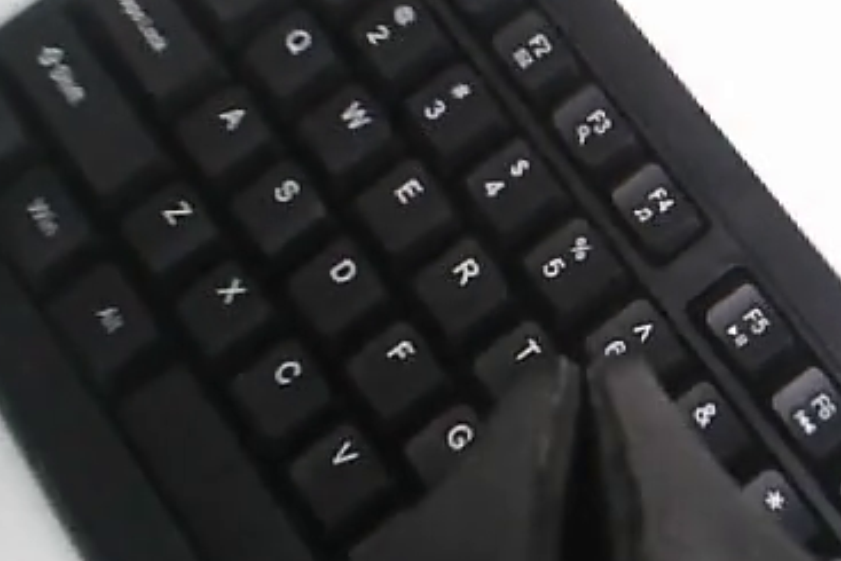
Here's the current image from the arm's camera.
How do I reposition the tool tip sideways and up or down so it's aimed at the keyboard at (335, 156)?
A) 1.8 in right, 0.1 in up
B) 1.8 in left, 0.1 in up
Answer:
B
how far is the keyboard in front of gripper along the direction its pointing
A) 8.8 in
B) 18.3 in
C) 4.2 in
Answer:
C
